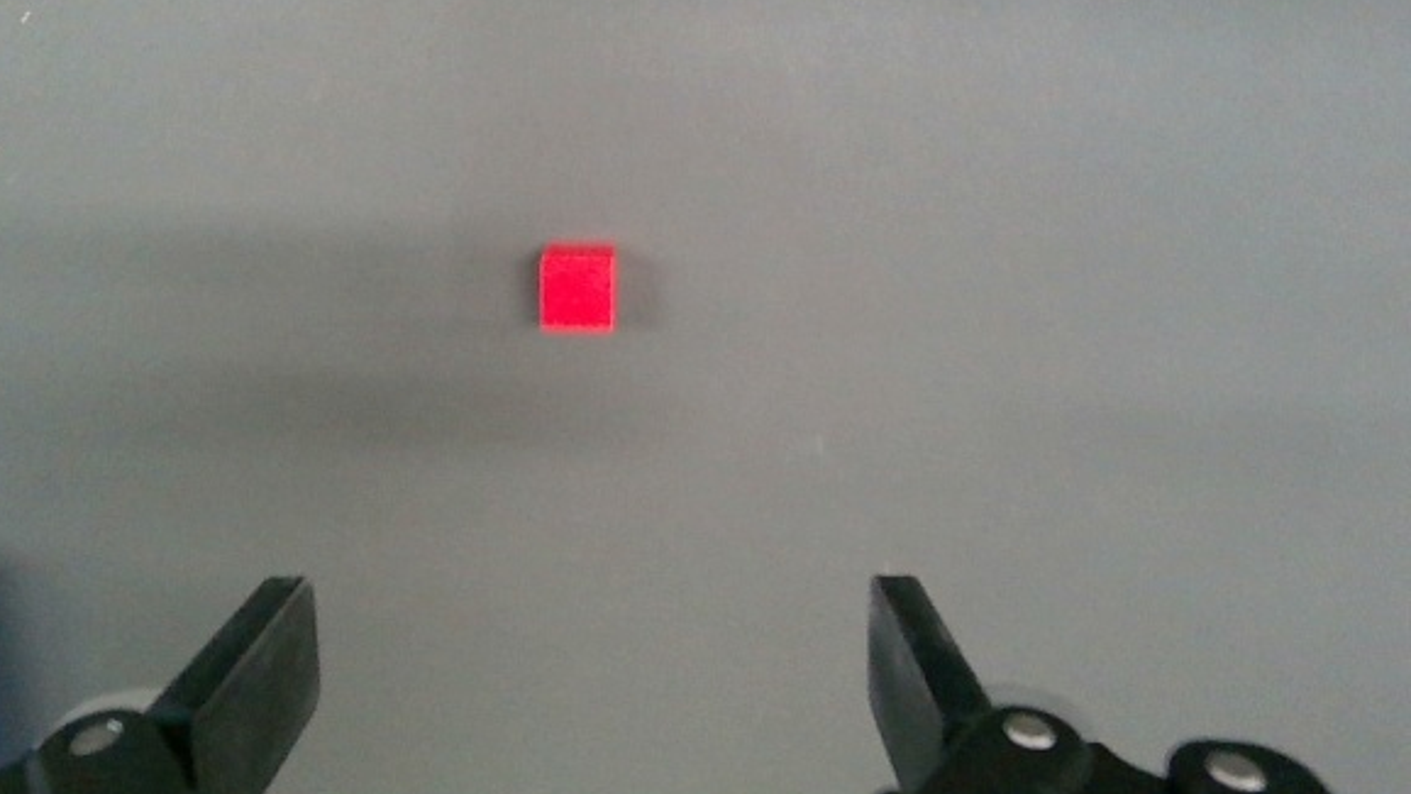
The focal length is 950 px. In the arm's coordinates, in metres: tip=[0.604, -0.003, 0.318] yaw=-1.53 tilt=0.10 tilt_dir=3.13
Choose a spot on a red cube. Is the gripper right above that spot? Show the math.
Red cube: at (577, 267)
Where the gripper would land: (611, 262)
Gap right in the image ≈ -0.017 m
Gap up in the image ≈ -0.002 m
Image right, in the arm's axes = (cos(yaw), sin(yaw)) = (cos(-1.53), sin(-1.53)) = (0.041, -0.999)
Image up, in the arm's axes = (-sin(yaw), cos(yaw)) = (0.999, 0.041)
Move = gap right × image right + gap up × image up = -0.017 × (0.041, -0.999) + (-0.002) × (0.999, 0.041) = (-0.003, 0.017) m
Target = tip + move = (0.604, -0.003) + (-0.003, 0.017) = (0.601, 0.014) m
Length of the move = √((-0.003)² + 0.017²) = 0.017 m
Lined up (within 0.02 m)? 0.017 < 0.02, so yes
